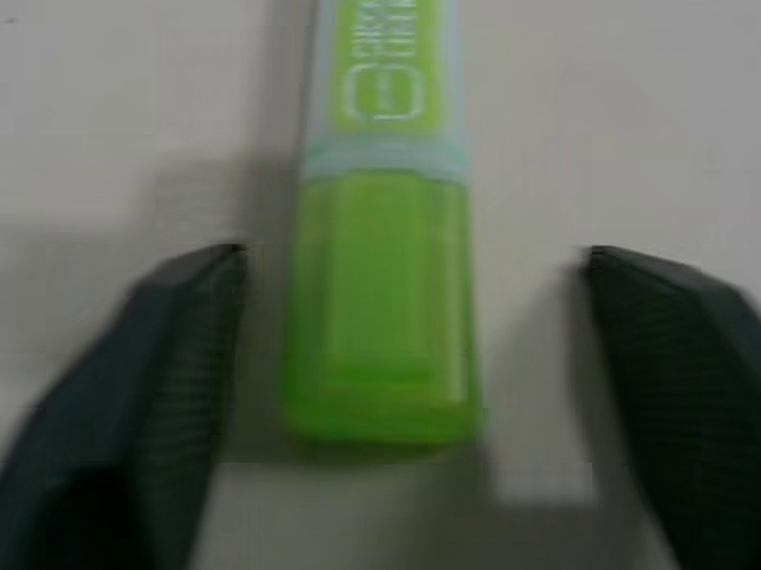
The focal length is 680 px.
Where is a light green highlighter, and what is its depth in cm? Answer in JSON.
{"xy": [379, 323], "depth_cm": 8.2}
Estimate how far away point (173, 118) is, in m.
0.118
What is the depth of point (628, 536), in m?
0.085
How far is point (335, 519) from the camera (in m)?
0.086
